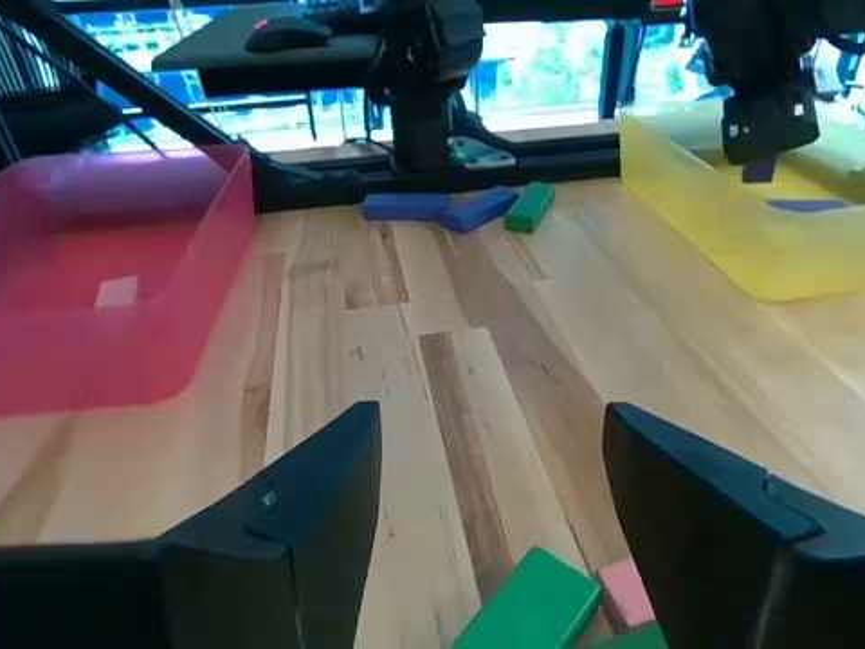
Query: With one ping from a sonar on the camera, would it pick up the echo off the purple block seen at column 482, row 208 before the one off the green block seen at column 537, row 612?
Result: no
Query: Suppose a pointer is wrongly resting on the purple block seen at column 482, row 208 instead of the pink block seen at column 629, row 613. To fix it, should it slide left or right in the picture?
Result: right
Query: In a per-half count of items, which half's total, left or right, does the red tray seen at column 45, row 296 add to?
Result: left
